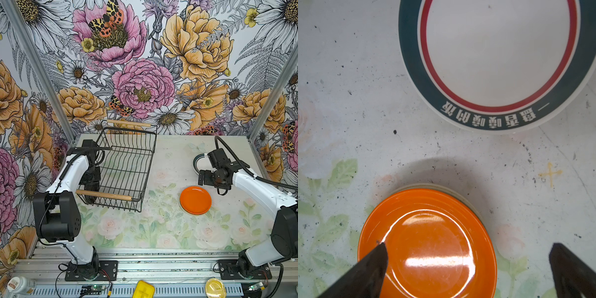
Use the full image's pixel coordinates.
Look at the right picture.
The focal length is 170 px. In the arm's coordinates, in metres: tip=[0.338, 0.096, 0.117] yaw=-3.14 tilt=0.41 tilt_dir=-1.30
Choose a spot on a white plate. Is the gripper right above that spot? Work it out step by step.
White plate: pixel (500, 51)
Spot straight below the gripper: (477, 195)
Offset right in the picture ≈ 0.024 m
Offset up in the picture ≈ 0.140 m
Picture right, in the arm's axes = (cos(yaw), sin(yaw)) = (cos(-3.14), sin(-3.14)) = (-1.000, -0.002)
Picture up, in the arm's axes = (-sin(yaw), cos(yaw)) = (0.002, -1.000)
Move = offset right × picture right + offset up × picture up = 0.024 × (-1.000, -0.002) + 0.140 × (0.002, -1.000) = (-0.024, -0.140) m
Target = tip + move = (0.338, 0.096) + (-0.024, -0.140) = (0.314, -0.044) m
Length of the move = √((-0.024)² + (-0.140)²) = 0.142 m
Lined up (within 0.02 m)? 0.142 ≥ 0.02, so no
